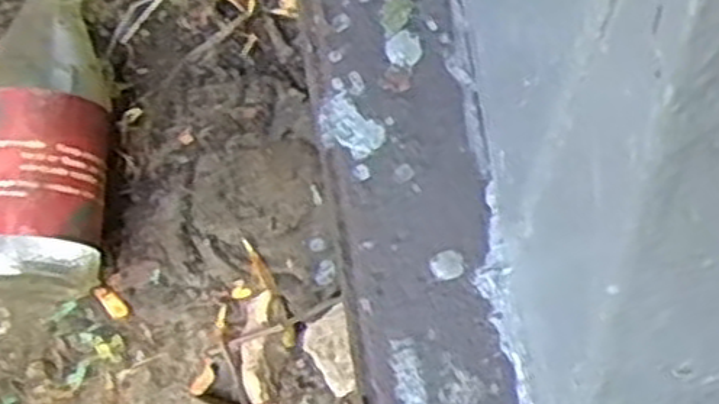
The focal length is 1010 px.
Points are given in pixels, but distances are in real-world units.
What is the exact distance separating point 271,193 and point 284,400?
99mm

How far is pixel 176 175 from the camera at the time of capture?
511 millimetres

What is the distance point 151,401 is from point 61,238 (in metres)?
0.09

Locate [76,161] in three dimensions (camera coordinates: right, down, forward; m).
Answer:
(-0.133, -0.019, 0.478)

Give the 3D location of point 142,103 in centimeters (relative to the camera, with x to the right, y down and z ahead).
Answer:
(-11.3, -5.1, 52.8)

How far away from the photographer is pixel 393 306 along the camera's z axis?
316 mm

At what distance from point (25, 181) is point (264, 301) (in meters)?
0.12

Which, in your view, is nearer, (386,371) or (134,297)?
(386,371)

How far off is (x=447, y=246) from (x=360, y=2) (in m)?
0.09

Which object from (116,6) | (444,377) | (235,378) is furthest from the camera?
(116,6)

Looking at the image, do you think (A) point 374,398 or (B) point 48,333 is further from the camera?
(B) point 48,333

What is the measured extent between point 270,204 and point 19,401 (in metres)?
0.17

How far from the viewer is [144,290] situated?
0.51 meters

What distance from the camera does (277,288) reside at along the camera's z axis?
0.49 meters

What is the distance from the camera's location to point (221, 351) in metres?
0.49

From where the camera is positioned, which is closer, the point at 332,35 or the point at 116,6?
the point at 332,35

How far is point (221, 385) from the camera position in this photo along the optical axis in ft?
1.60

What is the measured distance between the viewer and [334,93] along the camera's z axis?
1.100ft

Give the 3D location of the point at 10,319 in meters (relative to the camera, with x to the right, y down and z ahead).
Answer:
(-0.180, 0.061, 0.526)

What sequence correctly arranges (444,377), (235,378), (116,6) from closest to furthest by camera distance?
(444,377), (235,378), (116,6)

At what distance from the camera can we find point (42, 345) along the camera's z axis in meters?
0.52

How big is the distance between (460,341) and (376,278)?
0.03 meters

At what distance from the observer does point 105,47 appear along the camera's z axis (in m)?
0.55
